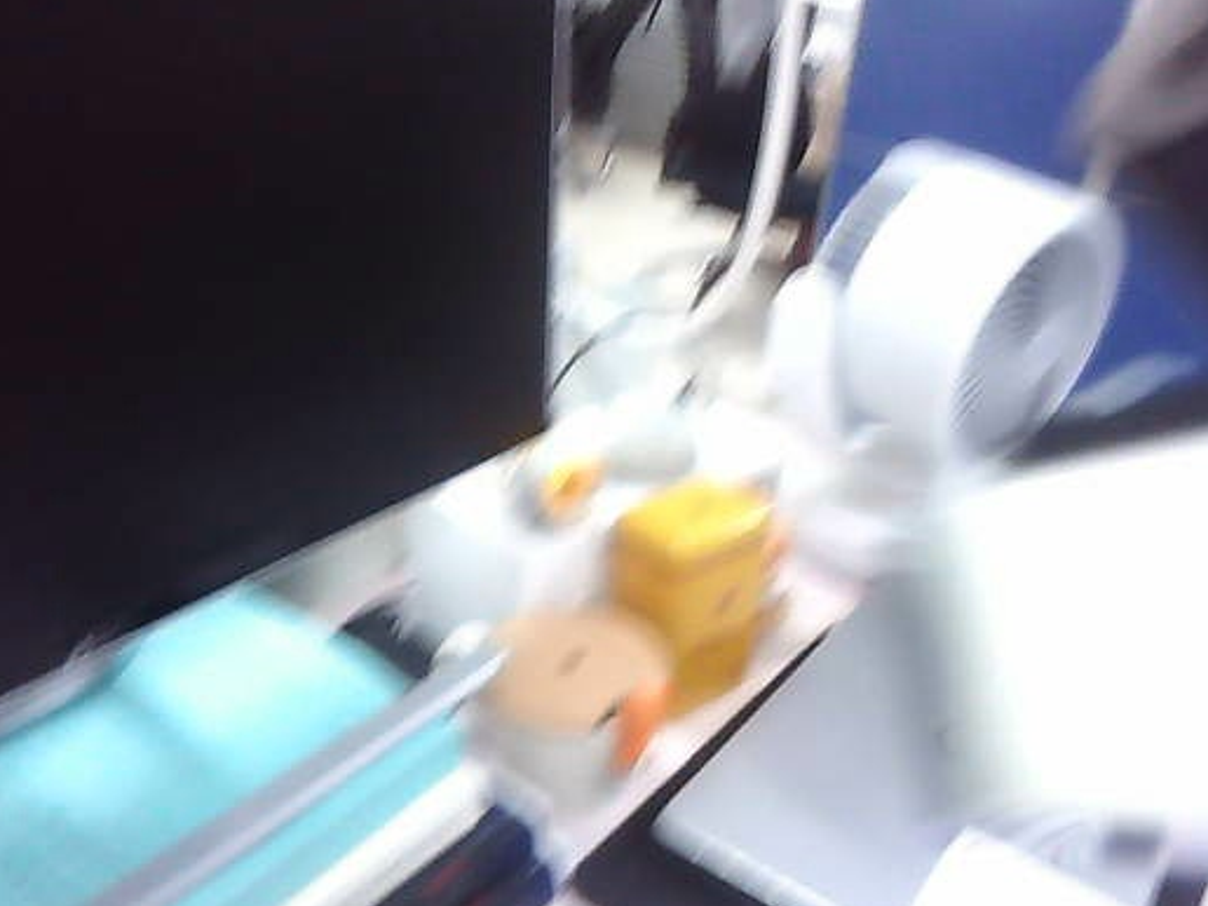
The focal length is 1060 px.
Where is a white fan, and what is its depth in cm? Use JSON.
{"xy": [939, 327], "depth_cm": 70.4}
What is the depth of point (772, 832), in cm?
56.1
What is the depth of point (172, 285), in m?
0.36
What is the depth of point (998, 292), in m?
0.68
